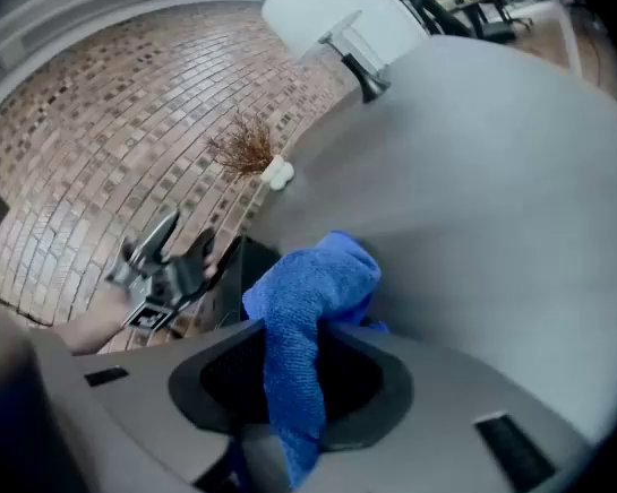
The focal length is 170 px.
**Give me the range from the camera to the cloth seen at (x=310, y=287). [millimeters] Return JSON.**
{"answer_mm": 101}

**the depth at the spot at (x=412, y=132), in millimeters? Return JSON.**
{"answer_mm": 193}

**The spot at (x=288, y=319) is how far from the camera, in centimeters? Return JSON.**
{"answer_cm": 9.6}

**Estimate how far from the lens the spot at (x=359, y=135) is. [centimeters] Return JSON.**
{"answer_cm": 30.9}

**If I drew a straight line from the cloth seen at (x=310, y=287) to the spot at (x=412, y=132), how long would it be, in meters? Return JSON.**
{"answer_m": 0.249}

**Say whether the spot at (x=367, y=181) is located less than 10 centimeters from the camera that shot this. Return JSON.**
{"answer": false}

